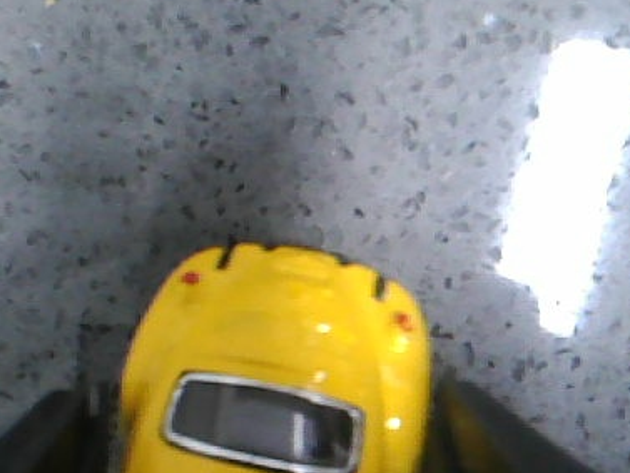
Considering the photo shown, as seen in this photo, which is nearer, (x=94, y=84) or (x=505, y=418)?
(x=505, y=418)

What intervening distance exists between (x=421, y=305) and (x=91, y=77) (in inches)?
2.66

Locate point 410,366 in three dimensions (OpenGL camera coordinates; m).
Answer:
(0.014, -0.019, -0.119)

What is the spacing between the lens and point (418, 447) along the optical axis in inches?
4.69

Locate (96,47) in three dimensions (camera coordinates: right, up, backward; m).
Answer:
(-0.037, 0.032, -0.137)

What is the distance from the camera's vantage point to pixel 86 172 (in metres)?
0.139

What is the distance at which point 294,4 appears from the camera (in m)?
0.135

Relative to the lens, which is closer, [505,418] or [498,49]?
[505,418]

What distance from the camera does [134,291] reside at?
0.460 feet

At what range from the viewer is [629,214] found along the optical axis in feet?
0.440

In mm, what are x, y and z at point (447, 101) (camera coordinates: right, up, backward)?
(21, 22, -135)

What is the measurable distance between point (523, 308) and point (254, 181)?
0.160 ft

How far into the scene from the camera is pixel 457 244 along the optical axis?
0.136 m

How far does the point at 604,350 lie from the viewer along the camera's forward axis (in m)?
0.136

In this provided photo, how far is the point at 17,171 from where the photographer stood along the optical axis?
0.140m

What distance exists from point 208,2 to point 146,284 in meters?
0.049

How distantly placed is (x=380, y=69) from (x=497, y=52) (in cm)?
1.8

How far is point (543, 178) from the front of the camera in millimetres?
134

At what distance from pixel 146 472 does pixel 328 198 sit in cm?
5.5

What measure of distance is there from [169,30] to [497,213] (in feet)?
0.203
